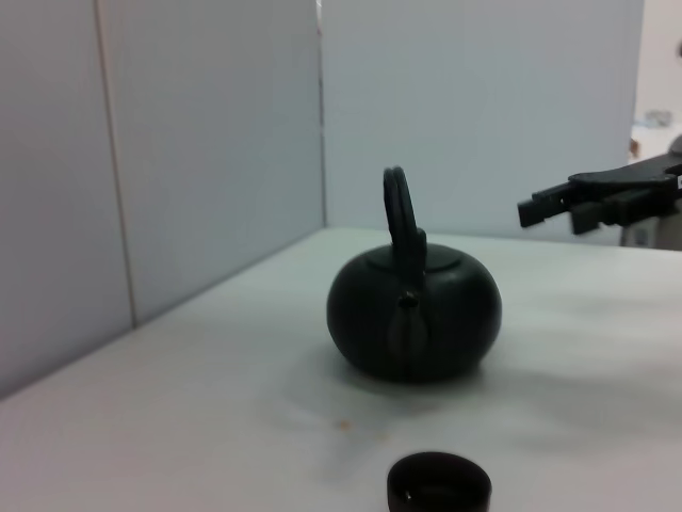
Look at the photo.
Q: I'd like the distance from the camera to the spot at pixel [323, 445]. I need it in centimetres.
A: Approximately 41.1 centimetres
Q: Now determine: the spot at pixel [677, 243] or the spot at pixel [459, 403], which is farther from the camera?
A: The spot at pixel [677, 243]
Q: Which has the larger depth value, the spot at pixel [513, 365] or the spot at pixel [535, 497]?
A: The spot at pixel [513, 365]
